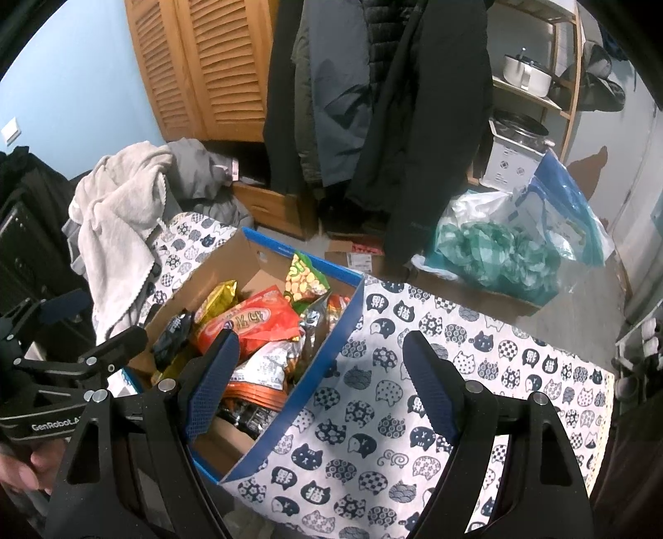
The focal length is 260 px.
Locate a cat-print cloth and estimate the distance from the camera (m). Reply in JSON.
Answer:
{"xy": [394, 435], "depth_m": 0.293}

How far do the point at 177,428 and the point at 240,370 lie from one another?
218mm

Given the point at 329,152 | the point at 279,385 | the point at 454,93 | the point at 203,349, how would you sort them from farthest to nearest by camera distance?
the point at 329,152
the point at 454,93
the point at 203,349
the point at 279,385

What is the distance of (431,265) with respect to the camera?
515 mm

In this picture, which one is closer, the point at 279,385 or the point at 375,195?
the point at 279,385

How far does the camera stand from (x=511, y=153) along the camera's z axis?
1.606 feet

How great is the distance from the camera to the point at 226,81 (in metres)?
0.600

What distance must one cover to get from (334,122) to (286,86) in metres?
0.149

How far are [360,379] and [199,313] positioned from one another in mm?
257

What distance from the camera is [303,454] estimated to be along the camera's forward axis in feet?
0.900

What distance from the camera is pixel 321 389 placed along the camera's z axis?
0.336 meters

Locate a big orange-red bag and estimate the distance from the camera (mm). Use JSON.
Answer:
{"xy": [253, 319], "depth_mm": 297}

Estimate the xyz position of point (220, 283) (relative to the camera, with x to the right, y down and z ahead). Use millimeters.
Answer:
(-165, 25, 397)

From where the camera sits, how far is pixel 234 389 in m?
0.259

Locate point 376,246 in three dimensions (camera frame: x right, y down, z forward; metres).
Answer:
(0.190, -0.075, 0.865)

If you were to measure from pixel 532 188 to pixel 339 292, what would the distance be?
0.419 meters

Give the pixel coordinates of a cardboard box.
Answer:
(344,328)

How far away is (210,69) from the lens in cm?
57.7

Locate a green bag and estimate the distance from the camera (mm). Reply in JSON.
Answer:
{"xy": [305, 282], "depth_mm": 343}

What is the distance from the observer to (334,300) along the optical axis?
1.062 feet

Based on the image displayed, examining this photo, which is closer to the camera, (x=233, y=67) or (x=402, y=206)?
(x=402, y=206)
